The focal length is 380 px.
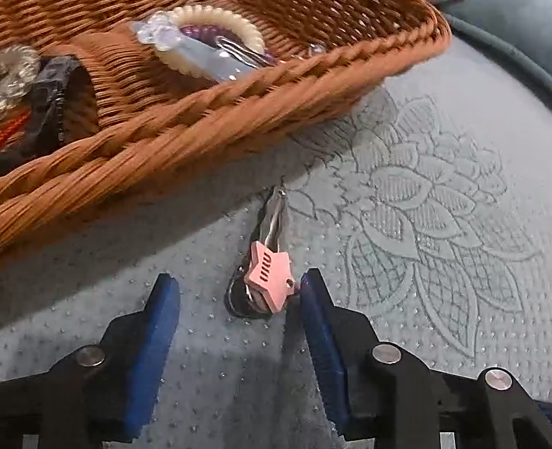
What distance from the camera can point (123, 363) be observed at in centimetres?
7.9

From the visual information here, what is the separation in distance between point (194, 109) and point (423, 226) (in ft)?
0.370

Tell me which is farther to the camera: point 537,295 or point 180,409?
point 537,295

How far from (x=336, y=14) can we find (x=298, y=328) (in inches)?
6.69

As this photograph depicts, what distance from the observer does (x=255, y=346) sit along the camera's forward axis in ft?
0.400

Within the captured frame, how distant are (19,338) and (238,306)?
0.260ft

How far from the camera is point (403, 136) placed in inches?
7.68

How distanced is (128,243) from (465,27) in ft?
1.249

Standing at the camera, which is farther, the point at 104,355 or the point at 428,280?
the point at 428,280

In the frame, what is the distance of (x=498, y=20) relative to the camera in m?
0.306

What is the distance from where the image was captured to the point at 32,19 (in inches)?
6.60

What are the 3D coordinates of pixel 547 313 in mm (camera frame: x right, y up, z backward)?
(127, -44, -143)

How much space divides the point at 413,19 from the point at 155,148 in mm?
147

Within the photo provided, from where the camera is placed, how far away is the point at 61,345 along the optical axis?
4.30 inches

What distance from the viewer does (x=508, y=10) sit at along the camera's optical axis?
0.982 ft

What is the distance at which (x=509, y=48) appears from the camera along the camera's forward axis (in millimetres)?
305

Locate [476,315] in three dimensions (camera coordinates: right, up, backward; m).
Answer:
(0.082, -0.038, -0.138)

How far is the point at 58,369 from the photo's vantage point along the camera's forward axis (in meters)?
0.072

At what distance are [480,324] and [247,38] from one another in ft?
0.536

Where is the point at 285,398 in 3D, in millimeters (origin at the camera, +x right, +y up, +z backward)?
(4, -55, -113)

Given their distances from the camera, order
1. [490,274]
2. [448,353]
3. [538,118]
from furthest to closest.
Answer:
1. [538,118]
2. [490,274]
3. [448,353]

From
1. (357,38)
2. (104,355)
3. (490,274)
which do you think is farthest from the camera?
(357,38)

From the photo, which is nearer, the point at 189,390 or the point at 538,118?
the point at 189,390
